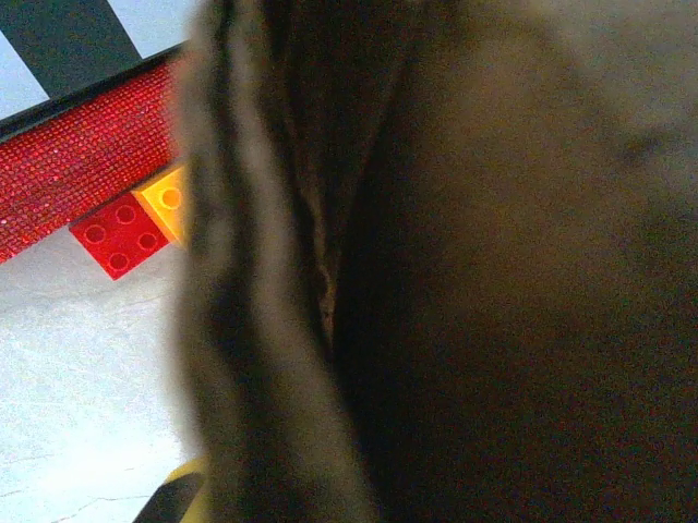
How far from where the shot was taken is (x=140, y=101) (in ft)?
0.605

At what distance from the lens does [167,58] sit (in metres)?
0.187

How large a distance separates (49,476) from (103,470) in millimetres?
25

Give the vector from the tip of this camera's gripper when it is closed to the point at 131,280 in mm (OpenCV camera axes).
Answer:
(-114, -26, 136)

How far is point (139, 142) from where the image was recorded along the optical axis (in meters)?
0.185

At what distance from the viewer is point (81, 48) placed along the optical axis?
0.167m

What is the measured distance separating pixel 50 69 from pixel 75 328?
124 millimetres

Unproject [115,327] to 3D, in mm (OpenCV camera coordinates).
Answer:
(-122, 35, 228)

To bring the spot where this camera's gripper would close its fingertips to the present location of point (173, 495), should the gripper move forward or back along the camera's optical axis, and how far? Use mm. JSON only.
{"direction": "back", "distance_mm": 34}

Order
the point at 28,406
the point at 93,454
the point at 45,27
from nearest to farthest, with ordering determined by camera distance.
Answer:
the point at 45,27 → the point at 28,406 → the point at 93,454

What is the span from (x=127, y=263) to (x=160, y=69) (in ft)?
0.301

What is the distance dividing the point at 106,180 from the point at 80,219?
0.030m

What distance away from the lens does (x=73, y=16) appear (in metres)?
0.164

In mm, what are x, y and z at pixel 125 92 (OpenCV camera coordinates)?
(-94, -74, 184)

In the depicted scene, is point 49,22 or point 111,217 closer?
point 49,22

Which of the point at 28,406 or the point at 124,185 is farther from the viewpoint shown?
the point at 28,406

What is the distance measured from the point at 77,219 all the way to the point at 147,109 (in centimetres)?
6.2

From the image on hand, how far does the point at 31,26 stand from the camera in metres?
0.158

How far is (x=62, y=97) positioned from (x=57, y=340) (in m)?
0.120

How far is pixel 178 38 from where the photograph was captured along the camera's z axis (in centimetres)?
18.5

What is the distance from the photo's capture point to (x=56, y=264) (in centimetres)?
20.9

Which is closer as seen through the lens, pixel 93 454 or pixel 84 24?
pixel 84 24

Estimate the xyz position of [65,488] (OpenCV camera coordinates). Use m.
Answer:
(-0.149, 0.121, 0.228)

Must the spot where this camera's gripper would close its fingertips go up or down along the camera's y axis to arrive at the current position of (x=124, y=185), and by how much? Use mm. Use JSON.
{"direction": "up", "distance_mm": 70}

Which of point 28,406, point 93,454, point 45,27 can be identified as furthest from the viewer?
point 93,454

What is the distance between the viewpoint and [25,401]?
21.1 cm

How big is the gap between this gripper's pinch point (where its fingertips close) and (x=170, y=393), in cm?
19.2
